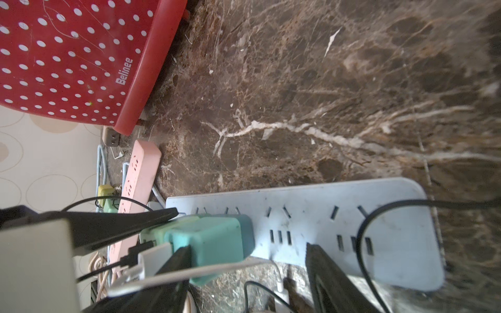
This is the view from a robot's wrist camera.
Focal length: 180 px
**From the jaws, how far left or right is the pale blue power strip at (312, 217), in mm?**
36 millimetres to the right, approximately.

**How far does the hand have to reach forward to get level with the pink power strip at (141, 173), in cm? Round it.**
It's 16 centimetres.

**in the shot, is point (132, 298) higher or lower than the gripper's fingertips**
Point (132, 298) is lower in the shot.

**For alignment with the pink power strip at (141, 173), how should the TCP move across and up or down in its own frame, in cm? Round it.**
The gripper should go 16 centimetres to the left and 5 centimetres down.

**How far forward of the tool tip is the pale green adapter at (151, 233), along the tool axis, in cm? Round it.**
Around 3 centimetres forward.

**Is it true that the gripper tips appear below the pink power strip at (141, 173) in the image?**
Yes.

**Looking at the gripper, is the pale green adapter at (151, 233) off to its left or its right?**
Left.

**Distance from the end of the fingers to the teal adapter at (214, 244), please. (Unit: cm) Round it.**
Close to 2 centimetres.

